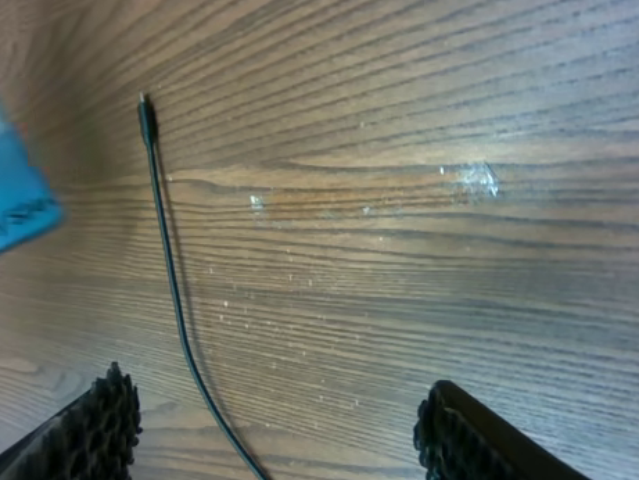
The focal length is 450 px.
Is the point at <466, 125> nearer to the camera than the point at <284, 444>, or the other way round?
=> The point at <466, 125>.
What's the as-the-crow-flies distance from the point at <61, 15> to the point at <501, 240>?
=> Approximately 0.331 m.
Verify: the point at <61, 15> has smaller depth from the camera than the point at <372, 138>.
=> Nope.
